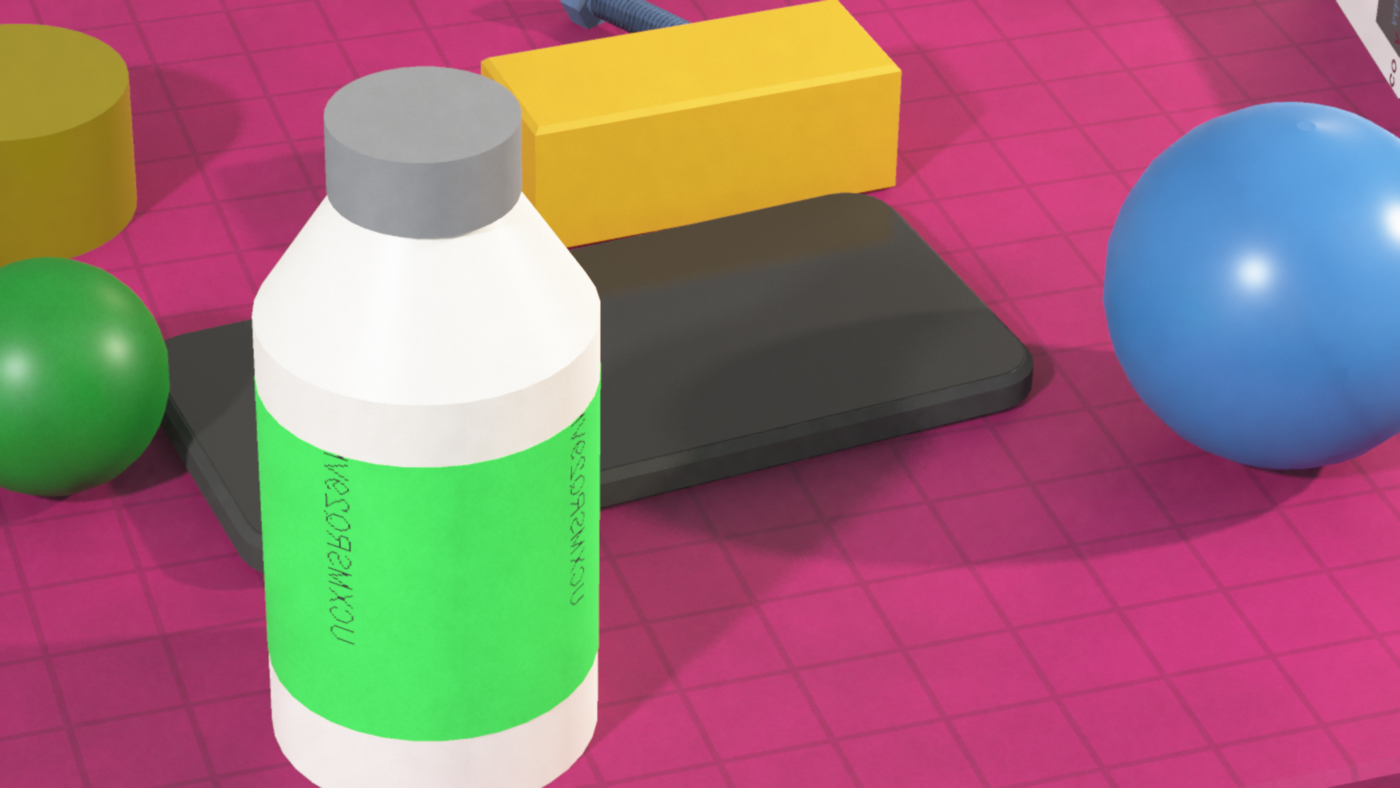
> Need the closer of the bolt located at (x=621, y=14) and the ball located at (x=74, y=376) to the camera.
ball
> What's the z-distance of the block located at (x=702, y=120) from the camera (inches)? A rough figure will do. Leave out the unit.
31
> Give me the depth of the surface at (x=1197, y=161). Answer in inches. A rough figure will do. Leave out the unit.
27
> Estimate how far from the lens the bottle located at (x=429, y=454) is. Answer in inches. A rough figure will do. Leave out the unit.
24
